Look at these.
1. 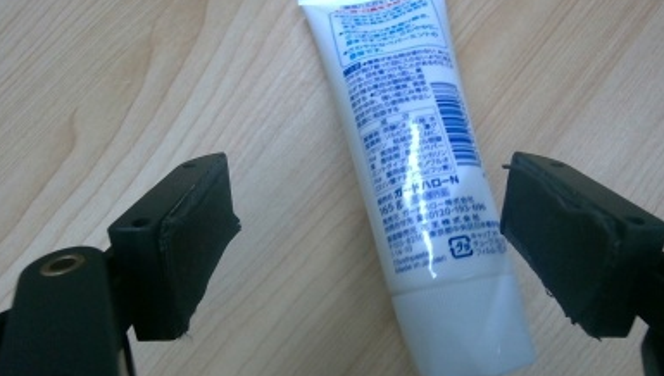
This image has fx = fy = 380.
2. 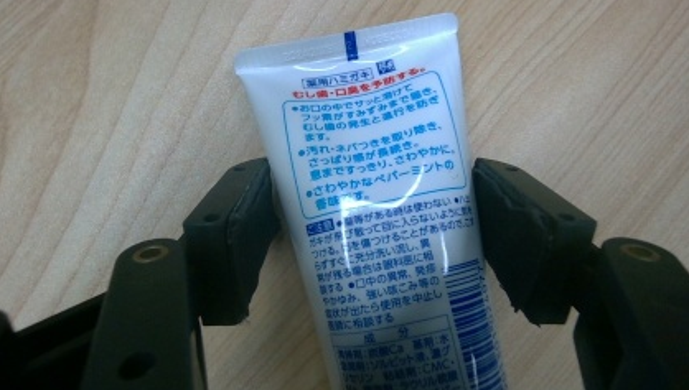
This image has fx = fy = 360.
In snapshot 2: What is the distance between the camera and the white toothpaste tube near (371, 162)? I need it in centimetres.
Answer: Roughly 8.1cm
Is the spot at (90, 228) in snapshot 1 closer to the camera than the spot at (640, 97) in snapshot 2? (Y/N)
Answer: N
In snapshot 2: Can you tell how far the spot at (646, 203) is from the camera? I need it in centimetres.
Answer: Roughly 10.6cm
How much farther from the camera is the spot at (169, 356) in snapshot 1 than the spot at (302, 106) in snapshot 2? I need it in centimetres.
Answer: 5.5cm
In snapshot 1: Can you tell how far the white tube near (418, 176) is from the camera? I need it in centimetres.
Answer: Roughly 11.3cm
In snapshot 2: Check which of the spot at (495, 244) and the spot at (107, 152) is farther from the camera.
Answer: The spot at (107, 152)
